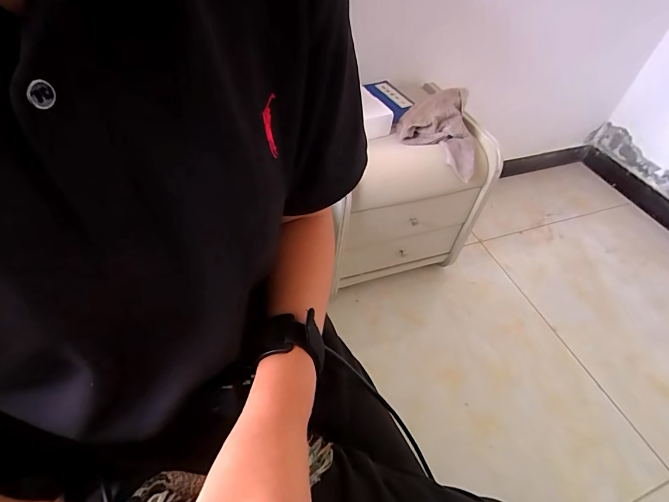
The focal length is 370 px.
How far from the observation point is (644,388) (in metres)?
1.06

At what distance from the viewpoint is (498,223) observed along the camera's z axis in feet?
4.50

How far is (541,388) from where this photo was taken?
995 millimetres

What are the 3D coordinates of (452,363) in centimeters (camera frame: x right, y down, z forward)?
(33.1, 31.6, 104.3)

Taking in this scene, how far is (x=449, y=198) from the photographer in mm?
945

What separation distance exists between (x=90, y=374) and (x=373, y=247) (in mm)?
855

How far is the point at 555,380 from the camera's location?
101.3 cm

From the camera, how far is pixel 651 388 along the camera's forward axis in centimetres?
106.4

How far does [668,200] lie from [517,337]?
1.02 meters

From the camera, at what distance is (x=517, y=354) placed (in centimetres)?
104.6

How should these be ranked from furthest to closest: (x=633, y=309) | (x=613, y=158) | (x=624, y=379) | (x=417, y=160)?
(x=613, y=158), (x=633, y=309), (x=624, y=379), (x=417, y=160)

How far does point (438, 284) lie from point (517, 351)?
290 mm

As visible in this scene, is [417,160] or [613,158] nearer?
[417,160]

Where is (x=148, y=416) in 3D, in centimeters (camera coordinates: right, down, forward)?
(-12.1, 10.8, 24.2)

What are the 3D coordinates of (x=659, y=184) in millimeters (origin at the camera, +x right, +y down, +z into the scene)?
(1343, -274, 1533)

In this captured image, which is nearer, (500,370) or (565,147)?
(500,370)

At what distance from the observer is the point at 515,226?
138.5cm

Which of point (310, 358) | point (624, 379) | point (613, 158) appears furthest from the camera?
point (613, 158)

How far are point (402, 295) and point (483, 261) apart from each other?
1.018 ft

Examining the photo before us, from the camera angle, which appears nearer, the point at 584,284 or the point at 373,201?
the point at 373,201

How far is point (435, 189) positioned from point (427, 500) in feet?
2.48

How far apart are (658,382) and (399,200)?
0.92m

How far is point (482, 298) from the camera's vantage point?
115.8cm
